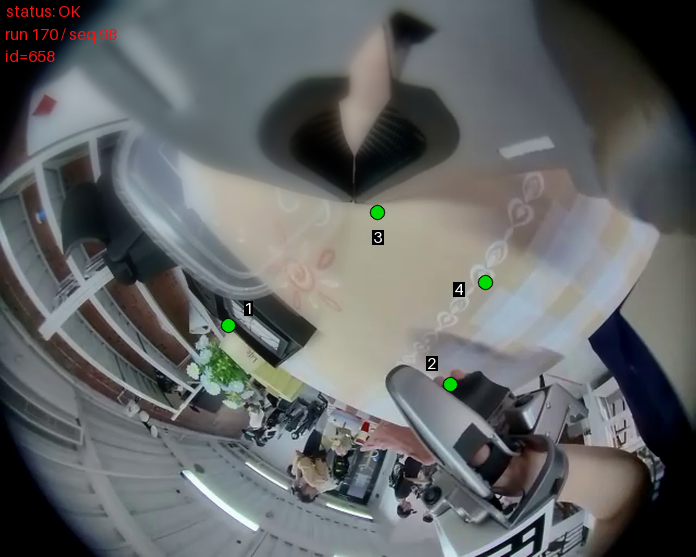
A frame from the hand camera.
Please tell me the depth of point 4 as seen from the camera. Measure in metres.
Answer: 0.106 metres.
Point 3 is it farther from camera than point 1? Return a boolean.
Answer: False
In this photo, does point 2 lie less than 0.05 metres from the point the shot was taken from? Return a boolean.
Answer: False
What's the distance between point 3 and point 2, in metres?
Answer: 0.151 metres.
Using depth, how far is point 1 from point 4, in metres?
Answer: 0.463 metres.
